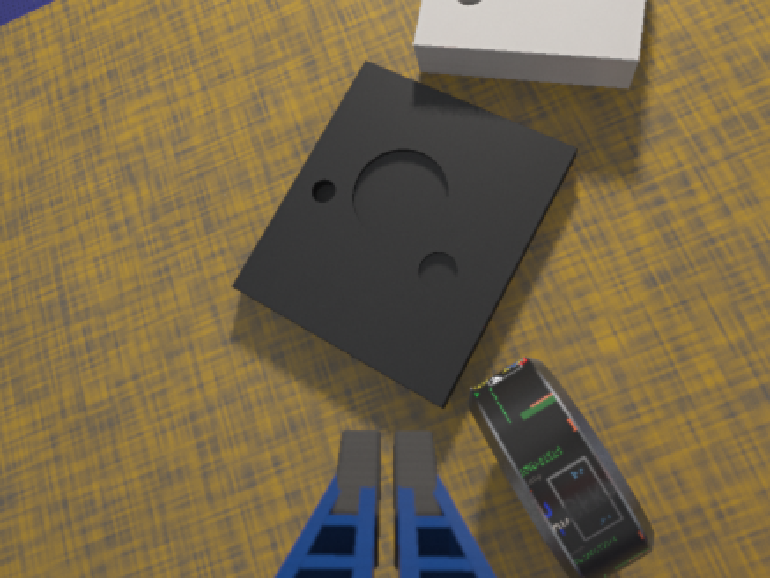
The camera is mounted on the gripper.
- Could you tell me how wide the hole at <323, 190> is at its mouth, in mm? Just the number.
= 13
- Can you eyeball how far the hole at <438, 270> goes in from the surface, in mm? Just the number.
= 3
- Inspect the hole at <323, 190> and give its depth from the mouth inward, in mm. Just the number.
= 9
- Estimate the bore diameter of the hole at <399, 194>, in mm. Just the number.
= 51
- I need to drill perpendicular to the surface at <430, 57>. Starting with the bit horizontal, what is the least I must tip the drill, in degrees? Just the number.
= 0
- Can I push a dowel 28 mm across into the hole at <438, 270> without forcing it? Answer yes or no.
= No.
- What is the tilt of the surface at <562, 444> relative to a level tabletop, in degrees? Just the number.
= 11
